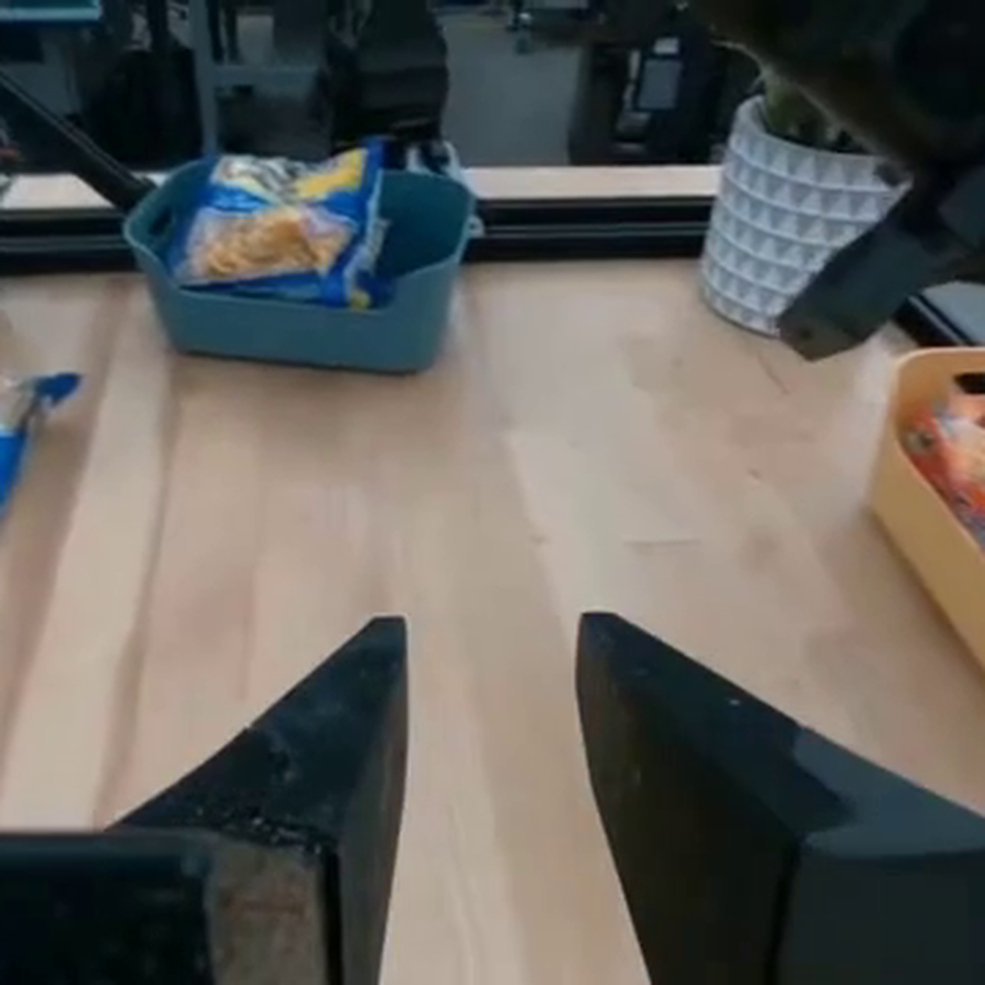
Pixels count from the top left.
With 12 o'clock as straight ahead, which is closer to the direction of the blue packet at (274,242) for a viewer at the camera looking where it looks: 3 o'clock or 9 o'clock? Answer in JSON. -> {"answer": "9 o'clock"}
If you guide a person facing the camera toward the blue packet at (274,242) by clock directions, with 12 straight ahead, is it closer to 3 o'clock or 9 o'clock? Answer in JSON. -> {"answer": "3 o'clock"}
